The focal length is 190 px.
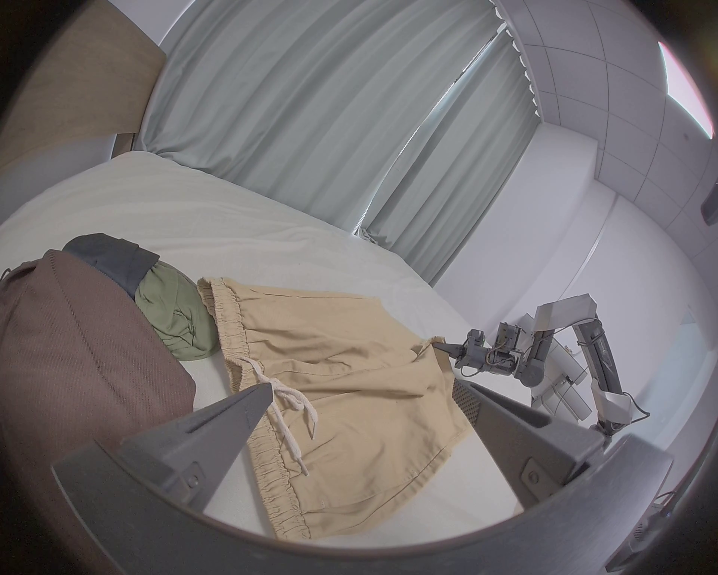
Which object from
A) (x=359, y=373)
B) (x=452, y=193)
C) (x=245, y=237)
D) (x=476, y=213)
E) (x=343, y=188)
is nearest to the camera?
(x=359, y=373)

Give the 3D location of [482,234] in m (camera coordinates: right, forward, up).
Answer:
(1.402, 1.936, 0.611)

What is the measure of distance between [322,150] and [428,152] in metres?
0.774

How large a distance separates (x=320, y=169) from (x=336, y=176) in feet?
0.357

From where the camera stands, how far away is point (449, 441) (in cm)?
27.1

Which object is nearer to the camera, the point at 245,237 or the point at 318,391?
the point at 318,391

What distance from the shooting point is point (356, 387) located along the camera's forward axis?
245 mm

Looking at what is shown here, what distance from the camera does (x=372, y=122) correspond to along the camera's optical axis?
92.7 centimetres

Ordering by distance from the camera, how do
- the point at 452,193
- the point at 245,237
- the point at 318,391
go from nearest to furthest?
1. the point at 318,391
2. the point at 245,237
3. the point at 452,193

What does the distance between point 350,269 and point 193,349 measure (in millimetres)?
577

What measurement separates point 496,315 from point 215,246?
2407 mm

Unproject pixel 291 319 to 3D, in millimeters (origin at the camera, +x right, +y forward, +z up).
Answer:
(-84, 235, -39)

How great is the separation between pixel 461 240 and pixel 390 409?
7.166 ft

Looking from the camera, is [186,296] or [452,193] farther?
[452,193]

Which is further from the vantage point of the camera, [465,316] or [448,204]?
[465,316]

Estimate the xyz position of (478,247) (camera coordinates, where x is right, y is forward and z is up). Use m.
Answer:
(1.353, 1.967, 0.458)

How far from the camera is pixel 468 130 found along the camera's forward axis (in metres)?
1.149

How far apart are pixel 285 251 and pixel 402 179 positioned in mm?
1159

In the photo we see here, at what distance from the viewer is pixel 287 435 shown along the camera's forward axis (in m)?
0.154

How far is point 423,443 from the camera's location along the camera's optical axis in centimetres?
23.2

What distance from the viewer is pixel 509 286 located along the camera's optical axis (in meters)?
1.770

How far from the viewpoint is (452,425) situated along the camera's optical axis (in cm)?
31.0

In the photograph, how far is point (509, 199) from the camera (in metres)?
1.723
